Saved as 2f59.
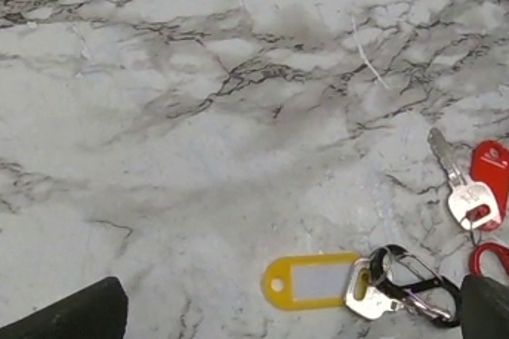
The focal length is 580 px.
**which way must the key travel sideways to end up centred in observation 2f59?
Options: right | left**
left

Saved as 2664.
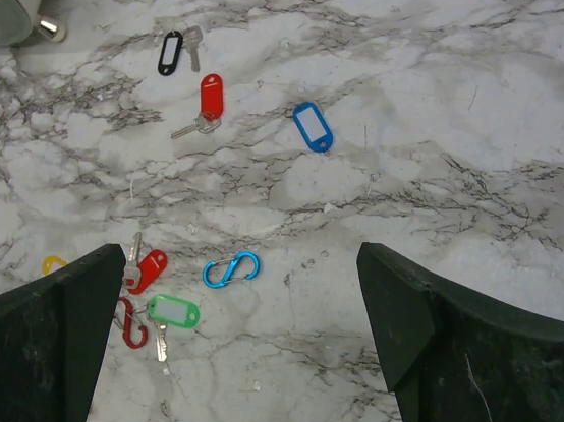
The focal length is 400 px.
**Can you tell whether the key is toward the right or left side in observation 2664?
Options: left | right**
left

